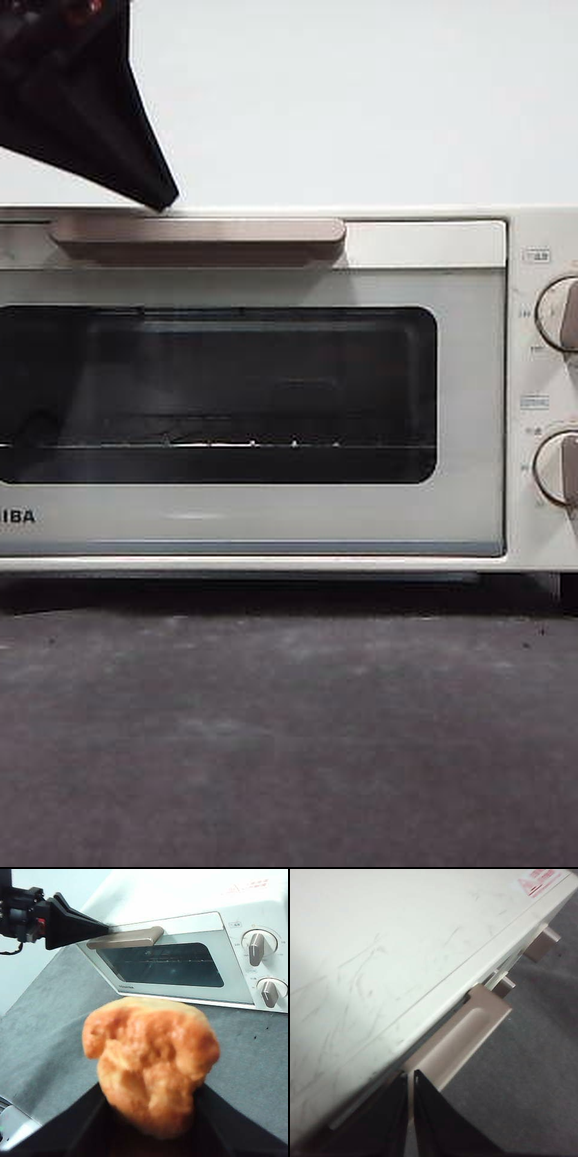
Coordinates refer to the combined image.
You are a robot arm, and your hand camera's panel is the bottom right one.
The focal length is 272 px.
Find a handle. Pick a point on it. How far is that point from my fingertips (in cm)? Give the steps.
Where the fingertips would meet: at (412, 1078), depth: about 12.3 cm
Handle: at (460, 1041), depth: about 15.3 cm
Forward = object depth - fingertip depth = 15.3 - 12.3 = 3.0 cm
Right of the fingertips: about 2.7 cm
Down from the fingertips: about -1.4 cm
Straight-line distance = sqrt(forward^2 + right^2 + down^2) = sqrt(3.0^2 + 2.7^2 + (-1.4)^2) = 4.3 cm
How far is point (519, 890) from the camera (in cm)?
20.3
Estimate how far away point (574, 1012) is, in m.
0.42
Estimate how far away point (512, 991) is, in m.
0.42
